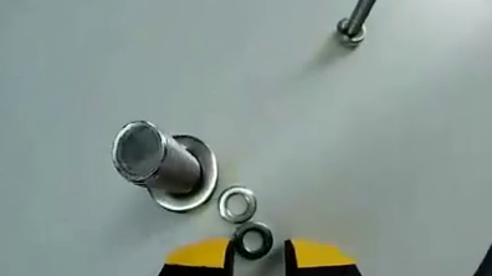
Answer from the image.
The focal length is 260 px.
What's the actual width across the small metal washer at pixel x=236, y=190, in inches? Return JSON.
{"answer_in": 0.8}

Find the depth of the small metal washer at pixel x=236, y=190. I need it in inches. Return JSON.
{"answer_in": 5.2}

